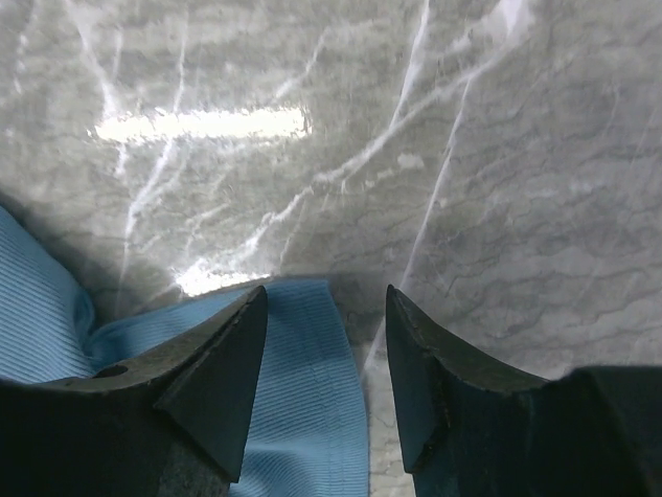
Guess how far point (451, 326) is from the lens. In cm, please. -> around 15.6 centimetres
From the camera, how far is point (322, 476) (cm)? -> around 17.2 centimetres
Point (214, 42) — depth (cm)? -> around 14.0 centimetres
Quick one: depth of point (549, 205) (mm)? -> around 141 millimetres
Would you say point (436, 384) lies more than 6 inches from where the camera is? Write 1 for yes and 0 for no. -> 0
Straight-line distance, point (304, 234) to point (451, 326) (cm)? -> around 6.6 centimetres
